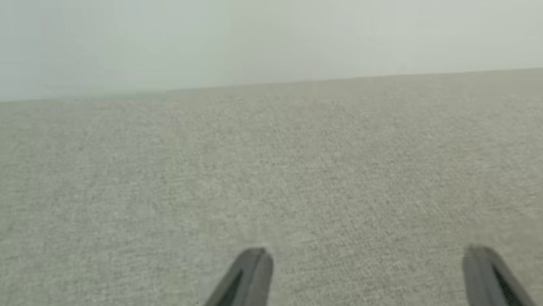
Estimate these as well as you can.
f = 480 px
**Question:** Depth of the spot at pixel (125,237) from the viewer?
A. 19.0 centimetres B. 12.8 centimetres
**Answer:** A.

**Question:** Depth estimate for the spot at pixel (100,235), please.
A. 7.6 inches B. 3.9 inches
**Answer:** A.

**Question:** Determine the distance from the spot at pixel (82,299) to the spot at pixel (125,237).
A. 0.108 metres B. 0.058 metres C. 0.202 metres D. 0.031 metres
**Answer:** D.

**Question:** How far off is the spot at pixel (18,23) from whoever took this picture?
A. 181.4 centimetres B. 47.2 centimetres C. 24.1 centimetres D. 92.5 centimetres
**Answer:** B.

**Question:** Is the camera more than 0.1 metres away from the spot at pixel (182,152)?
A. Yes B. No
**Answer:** A.

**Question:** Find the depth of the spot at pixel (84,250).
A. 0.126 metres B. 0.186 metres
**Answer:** B.

